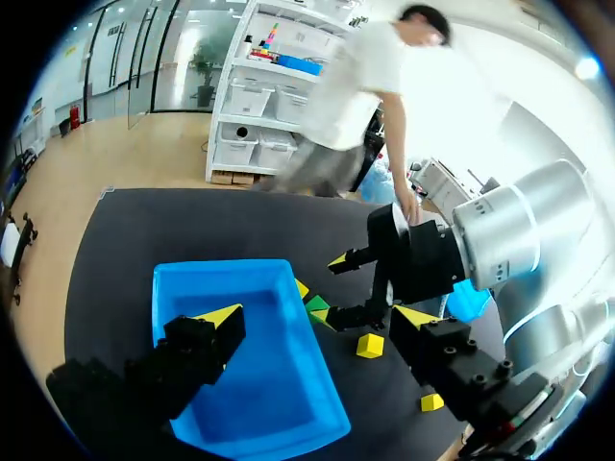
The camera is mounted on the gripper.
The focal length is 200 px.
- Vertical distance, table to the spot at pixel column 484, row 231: 24 centimeters
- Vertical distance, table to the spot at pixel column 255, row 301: 0 centimeters
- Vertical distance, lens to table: 28 centimeters
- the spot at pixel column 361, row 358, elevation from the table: 0 centimeters
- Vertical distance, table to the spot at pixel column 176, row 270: 7 centimeters
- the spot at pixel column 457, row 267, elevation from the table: 20 centimeters
